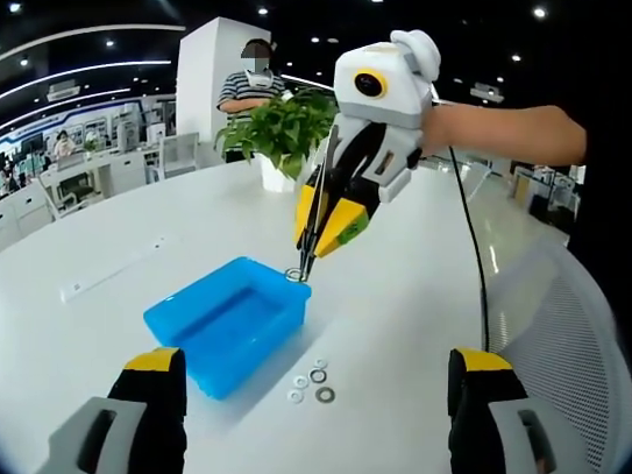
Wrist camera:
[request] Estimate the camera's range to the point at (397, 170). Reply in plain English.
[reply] Around 174 millimetres.
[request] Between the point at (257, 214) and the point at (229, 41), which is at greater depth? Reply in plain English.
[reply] The point at (229, 41), I'd say.
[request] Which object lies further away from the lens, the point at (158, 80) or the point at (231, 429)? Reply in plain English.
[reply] The point at (158, 80) is the more distant one.
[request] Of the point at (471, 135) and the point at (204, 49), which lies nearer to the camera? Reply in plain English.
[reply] The point at (471, 135) is closer.
